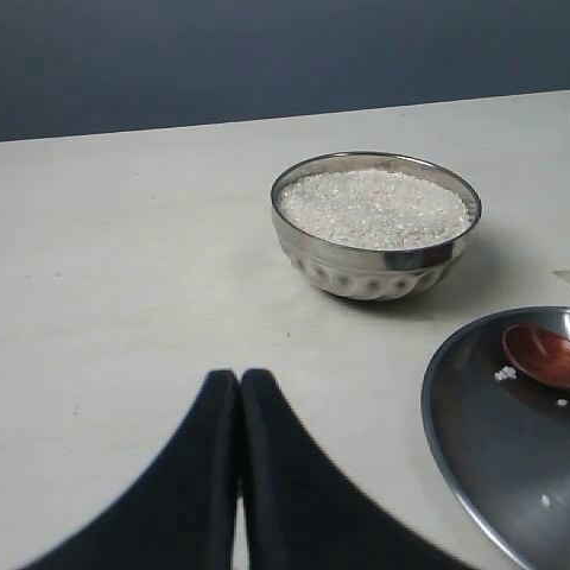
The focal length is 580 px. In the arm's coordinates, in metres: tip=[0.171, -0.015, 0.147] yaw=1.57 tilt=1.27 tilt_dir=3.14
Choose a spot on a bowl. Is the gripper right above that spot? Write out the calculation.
Bowl: at (348, 272)
Spot straight below the gripper: below the image
Offset right in the image ≈ 0.070 m
Offset up in the image ≈ 0.200 m
Image right, in the arm's axes = (cos(yaw), sin(yaw)) = (cos(1.57), sin(1.57)) = (0.001, 1.000)
Image up, in the arm's axes = (-sin(yaw), cos(yaw)) = (-1.000, 0.001)
Move = offset right × image right + offset up × image up = 0.070 × (0.001, 1.000) + 0.200 × (-1.000, 0.001) = (-0.200, 0.070) m
Target = tip + move = (0.171, -0.015) + (-0.200, 0.070) = (-0.029, 0.055) m
Distance to move = √((-0.200)² + 0.070²) = 0.212 m
Lined up (within 0.02 m)? 0.212 ≥ 0.02, so no
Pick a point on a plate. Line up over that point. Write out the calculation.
Plate: at (523, 448)
Spot straight below the gripper: below the image
Offset right in the image ≈ 0.151 m
Offset up in the image ≈ 0.107 m
Image right, in the arm's axes = (cos(yaw), sin(yaw)) = (cos(1.57), sin(1.57)) = (0.001, 1.000)
Image up, in the arm's axes = (-sin(yaw), cos(yaw)) = (-1.000, 0.001)
Move = offset right × image right + offset up × image up = 0.151 × (0.001, 1.000) + 0.107 × (-1.000, 0.001) = (-0.107, 0.151) m
Target = tip + move = (0.171, -0.015) + (-0.107, 0.151) = (0.064, 0.136) m
Distance to move = √((-0.107)² + 0.151²) = 0.185 m
Lined up before the move (within 0.02 m)? 0.185 ≥ 0.02, so no
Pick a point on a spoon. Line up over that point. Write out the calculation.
Spoon: at (540, 353)
Spot straight below the gripper: below the image
Offset right in the image ≈ 0.181 m
Offset up in the image ≈ 0.165 m
Image right, in the arm's axes = (cos(yaw), sin(yaw)) = (cos(1.57), sin(1.57)) = (0.001, 1.000)
Image up, in the arm's axes = (-sin(yaw), cos(yaw)) = (-1.000, 0.001)
Move = offset right × image right + offset up × image up = 0.181 × (0.001, 1.000) + 0.165 × (-1.000, 0.001) = (-0.165, 0.181) m
Target = tip + move = (0.171, -0.015) + (-0.165, 0.181) = (0.006, 0.166) m
Distance to move = √((-0.165)² + 0.181²) = 0.245 m
Lined up before the move (within 0.02 m)? 0.245 ≥ 0.02, so no
